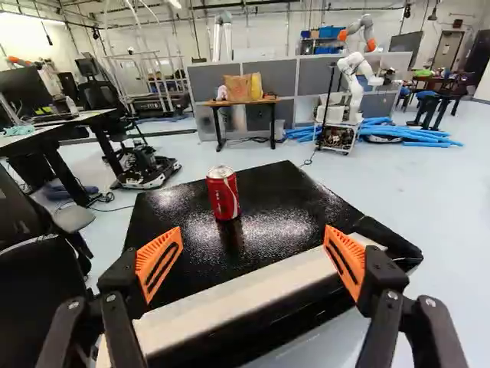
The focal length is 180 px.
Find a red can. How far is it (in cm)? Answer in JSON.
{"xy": [222, 176], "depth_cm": 33.4}
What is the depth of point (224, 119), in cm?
318.4
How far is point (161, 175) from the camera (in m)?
2.08
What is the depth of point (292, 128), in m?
3.26
